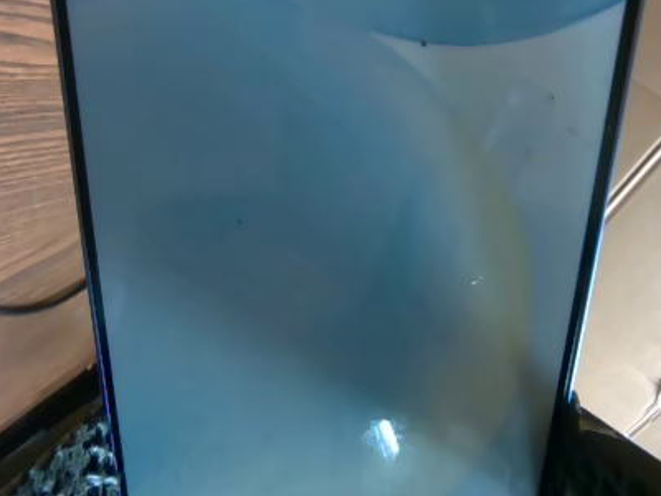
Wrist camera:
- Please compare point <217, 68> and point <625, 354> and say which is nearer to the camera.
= point <217, 68>
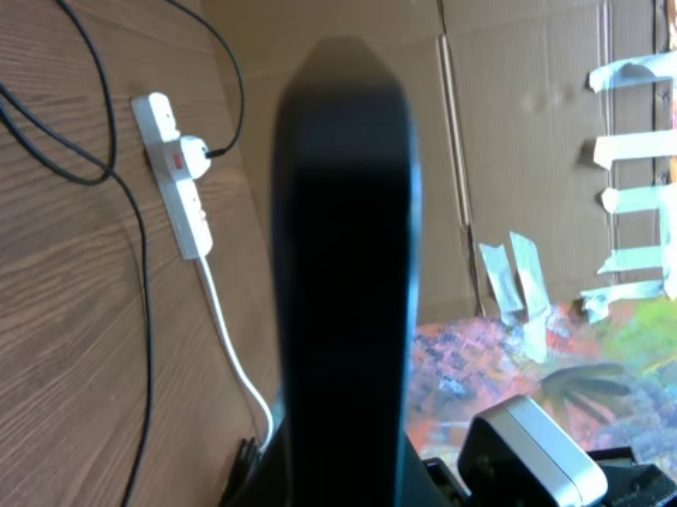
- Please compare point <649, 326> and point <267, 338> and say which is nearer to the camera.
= point <267, 338>
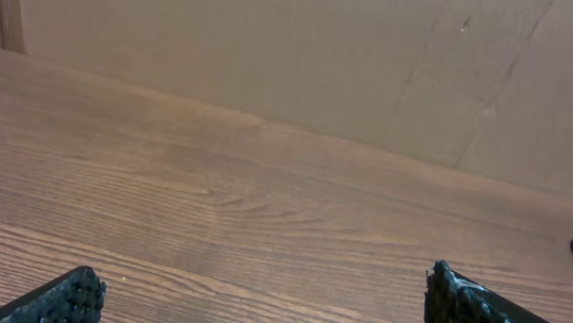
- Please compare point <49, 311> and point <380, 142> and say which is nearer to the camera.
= point <49, 311>
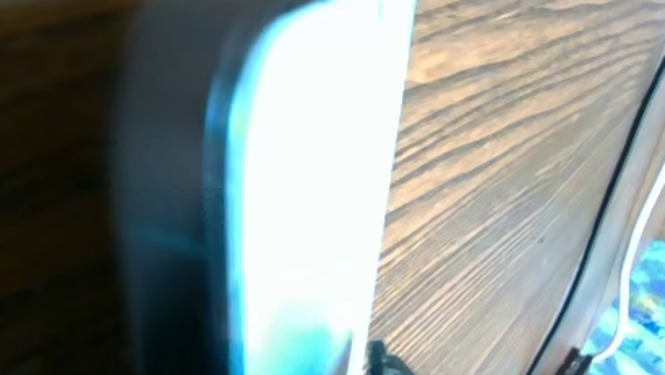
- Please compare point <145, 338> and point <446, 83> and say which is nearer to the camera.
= point <145, 338>
